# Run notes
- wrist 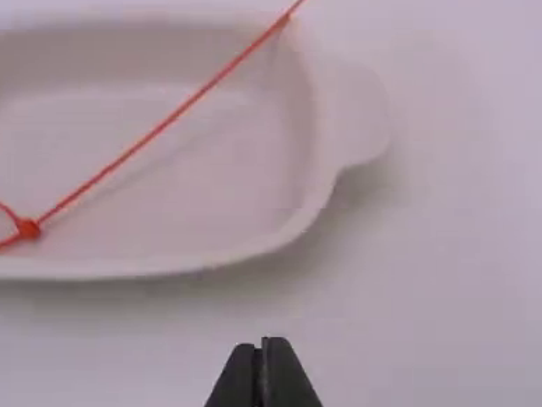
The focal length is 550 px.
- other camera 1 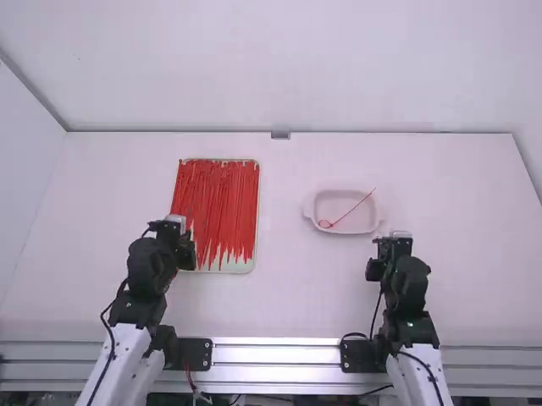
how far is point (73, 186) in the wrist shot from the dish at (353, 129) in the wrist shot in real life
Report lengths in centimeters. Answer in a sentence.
The distance from the dish at (353, 129) in the wrist shot to point (73, 186) in the wrist shot is 13.4 centimetres.
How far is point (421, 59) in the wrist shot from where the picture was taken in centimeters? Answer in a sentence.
From where the picture was taken, point (421, 59) in the wrist shot is about 30.5 centimetres away.
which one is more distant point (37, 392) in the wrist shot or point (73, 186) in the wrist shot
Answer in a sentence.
Of the pair point (37, 392) in the wrist shot and point (73, 186) in the wrist shot, the one farther out is point (73, 186) in the wrist shot.
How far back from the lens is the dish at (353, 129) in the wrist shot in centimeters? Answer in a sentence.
The distance between the lens and the dish at (353, 129) in the wrist shot is 22.8 centimetres.
